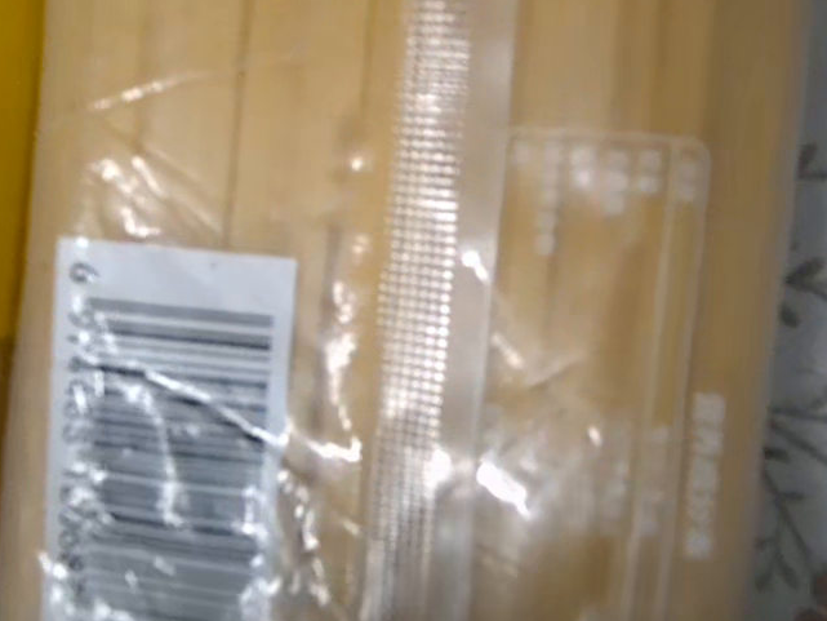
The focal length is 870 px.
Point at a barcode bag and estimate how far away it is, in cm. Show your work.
Pixel: (419, 92)
Edges: (27, 268), (772, 333)
Size in the image = √((772 − 27)² + (333 − 268)²) = 748 px
Physical size ≈ 7.2 cm
Distance from the camera = focal length × physical size / size in the image = 870 × 7.2 / 748 = 8.4 cm
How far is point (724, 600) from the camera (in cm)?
7.8
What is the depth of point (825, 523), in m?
0.103
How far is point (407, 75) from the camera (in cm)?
7.8
